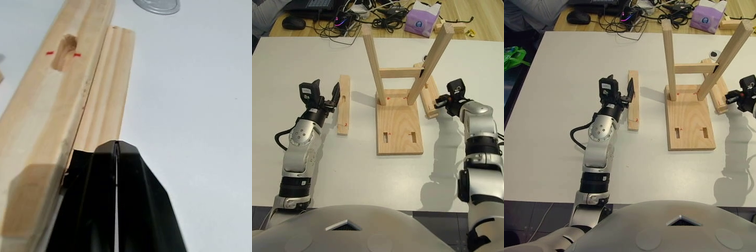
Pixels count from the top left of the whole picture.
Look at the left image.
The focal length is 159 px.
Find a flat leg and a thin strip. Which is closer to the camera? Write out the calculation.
Flat leg: pixel (38, 126), depth ≈ 9.1 cm
Thin strip: pixel (111, 79), depth ≈ 13.1 cm
Comparison: 9.1 < 13.1
Closer: flat leg
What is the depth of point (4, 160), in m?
0.080
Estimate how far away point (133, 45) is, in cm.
15.8
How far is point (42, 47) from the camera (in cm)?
11.9
